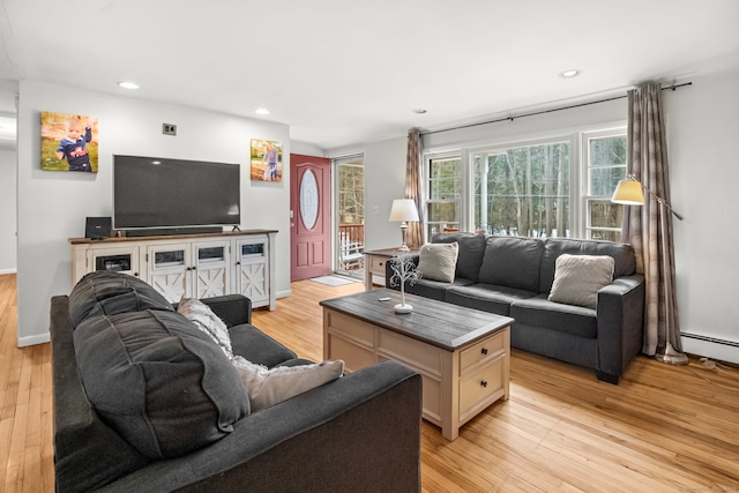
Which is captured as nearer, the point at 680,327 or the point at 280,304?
the point at 680,327

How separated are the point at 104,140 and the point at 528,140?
440cm

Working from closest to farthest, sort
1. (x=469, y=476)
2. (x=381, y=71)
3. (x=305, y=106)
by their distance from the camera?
1. (x=469, y=476)
2. (x=381, y=71)
3. (x=305, y=106)

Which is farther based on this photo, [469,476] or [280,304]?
[280,304]

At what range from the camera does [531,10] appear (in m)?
2.15

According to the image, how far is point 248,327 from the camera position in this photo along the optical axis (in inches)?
92.6

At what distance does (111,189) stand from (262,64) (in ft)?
6.83

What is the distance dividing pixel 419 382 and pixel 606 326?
203cm

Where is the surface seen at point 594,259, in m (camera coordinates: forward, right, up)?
(3.10, 1.85, -0.10)

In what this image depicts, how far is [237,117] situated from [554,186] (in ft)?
12.3

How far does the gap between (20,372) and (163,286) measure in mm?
1199

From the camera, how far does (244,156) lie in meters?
4.66

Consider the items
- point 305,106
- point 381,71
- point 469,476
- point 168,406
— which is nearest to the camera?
point 168,406

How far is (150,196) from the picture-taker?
3.83m

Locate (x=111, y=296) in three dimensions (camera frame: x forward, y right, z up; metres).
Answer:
(1.34, -0.92, -0.18)

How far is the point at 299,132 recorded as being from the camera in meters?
5.48

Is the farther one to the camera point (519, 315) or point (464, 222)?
point (464, 222)

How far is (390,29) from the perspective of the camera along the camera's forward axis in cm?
237

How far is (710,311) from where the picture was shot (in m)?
3.10

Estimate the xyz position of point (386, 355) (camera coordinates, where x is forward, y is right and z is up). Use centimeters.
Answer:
(234, 10, -68)

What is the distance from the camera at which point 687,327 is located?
321 centimetres

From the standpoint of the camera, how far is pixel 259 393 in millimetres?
1096

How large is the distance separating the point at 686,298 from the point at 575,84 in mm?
2081
